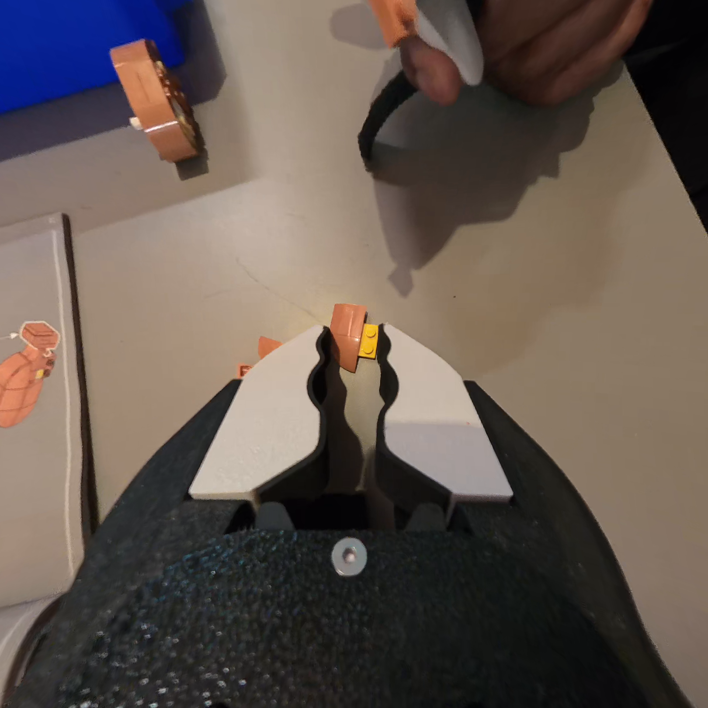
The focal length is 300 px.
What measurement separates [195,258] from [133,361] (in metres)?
0.06

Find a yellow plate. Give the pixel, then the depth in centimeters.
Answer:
(370, 342), 14.3 centimeters

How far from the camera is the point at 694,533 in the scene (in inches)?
4.98

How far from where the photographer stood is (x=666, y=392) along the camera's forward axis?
0.451ft

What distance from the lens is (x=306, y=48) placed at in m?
0.18

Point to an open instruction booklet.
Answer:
[34,383]

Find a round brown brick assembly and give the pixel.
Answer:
(157, 103)

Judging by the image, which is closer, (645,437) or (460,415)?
(460,415)

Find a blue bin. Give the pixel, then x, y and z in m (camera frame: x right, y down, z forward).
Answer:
[76, 49], at (-0.146, -0.160, 0.157)

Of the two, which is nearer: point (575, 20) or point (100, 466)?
point (575, 20)

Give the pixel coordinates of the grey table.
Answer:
(536, 344)

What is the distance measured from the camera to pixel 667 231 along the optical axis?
5.98 inches

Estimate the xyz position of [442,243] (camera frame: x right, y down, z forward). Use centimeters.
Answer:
(4.6, -5.7, 15.4)

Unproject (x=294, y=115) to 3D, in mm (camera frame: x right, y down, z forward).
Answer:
(-34, -137, 171)

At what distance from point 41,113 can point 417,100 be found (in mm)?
221

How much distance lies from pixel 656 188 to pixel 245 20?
257 millimetres

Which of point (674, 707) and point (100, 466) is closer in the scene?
point (674, 707)

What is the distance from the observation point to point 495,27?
0.365 feet

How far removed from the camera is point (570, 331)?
144 millimetres

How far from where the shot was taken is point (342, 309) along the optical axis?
0.478ft

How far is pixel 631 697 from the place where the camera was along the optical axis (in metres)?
0.04

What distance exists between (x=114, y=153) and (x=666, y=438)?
1.043 feet
